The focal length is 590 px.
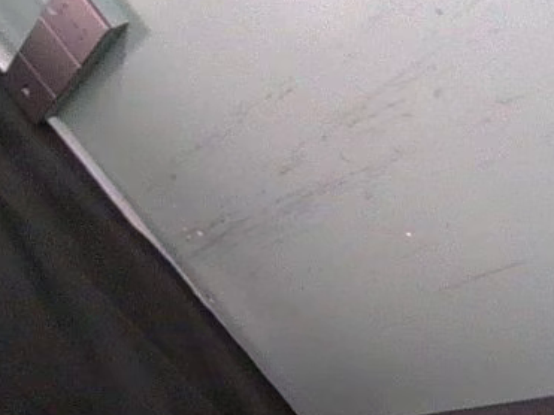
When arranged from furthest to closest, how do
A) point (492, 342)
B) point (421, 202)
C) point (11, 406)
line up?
point (11, 406) → point (492, 342) → point (421, 202)

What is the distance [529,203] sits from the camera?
667mm

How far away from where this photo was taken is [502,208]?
0.686 meters

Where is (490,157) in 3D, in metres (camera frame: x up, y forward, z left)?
(0.055, 0.663, -0.239)

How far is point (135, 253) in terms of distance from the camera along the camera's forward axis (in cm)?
98.1

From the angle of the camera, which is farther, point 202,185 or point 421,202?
point 202,185

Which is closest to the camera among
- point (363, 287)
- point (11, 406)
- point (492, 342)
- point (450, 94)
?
point (450, 94)

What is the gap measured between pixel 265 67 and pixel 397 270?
0.321 m

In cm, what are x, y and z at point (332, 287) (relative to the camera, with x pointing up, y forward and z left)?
(-12.0, 87.5, -8.2)

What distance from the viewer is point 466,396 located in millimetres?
855

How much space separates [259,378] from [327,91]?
54.3 centimetres

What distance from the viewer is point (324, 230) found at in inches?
32.63

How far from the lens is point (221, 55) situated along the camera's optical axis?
2.516 feet

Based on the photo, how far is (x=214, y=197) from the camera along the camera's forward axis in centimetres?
90.0

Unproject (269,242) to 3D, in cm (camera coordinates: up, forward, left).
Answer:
(-5.4, 89.1, 1.1)

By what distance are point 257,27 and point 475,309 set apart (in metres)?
0.456

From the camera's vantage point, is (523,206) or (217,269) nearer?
(523,206)

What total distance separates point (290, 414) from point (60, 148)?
61.4 cm

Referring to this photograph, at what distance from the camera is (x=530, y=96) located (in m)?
0.612

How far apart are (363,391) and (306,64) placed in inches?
21.40

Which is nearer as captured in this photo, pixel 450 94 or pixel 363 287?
pixel 450 94

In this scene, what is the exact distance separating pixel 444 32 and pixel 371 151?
0.551ft

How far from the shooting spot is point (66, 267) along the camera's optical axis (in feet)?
3.168
